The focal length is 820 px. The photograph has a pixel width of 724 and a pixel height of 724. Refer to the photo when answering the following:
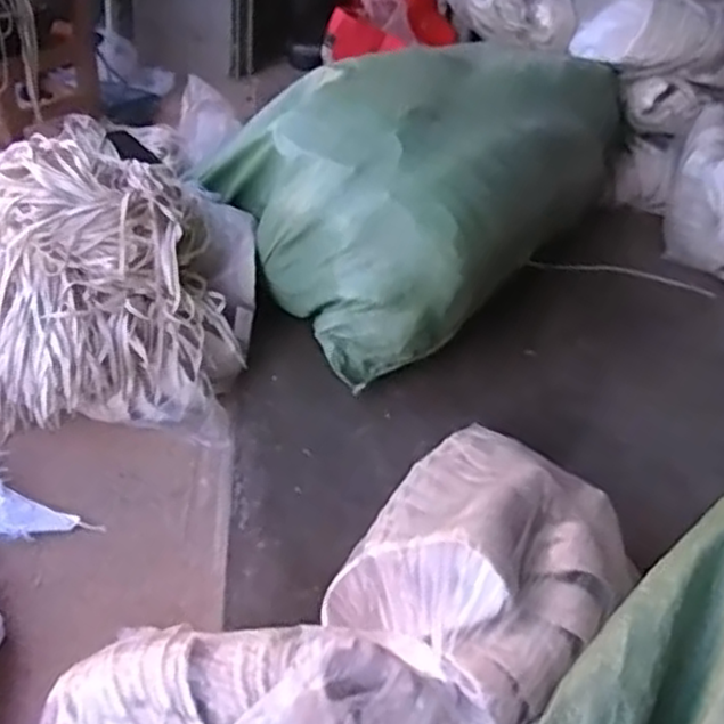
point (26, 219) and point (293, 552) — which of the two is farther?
point (26, 219)

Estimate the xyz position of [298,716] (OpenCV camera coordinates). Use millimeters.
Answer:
(-60, 331, 783)

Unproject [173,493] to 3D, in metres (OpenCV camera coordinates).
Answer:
(-0.277, 0.193, 1.208)

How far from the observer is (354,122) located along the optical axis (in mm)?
1370

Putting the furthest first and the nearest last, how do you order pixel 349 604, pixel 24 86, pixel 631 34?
pixel 24 86
pixel 631 34
pixel 349 604

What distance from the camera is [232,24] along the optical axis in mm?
2496

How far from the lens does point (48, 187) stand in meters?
1.247

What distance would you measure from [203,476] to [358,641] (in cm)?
49.0

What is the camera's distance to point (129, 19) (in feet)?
8.266

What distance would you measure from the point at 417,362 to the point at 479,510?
1.758ft

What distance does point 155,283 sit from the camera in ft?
4.214

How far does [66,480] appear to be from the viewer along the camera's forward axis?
1216 mm

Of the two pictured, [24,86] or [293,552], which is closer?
[293,552]

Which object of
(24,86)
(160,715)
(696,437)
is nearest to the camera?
(160,715)

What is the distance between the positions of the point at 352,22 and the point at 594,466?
5.224ft

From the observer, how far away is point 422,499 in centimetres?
103.6

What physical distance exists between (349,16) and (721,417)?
5.195ft

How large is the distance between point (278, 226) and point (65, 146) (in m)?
0.375

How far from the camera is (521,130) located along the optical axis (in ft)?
4.690

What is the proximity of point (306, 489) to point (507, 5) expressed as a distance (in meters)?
1.507

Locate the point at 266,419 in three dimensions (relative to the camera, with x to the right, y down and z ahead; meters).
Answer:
(-0.152, 0.090, 1.306)

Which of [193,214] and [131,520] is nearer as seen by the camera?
[131,520]

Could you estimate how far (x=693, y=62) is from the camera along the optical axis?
179.9cm
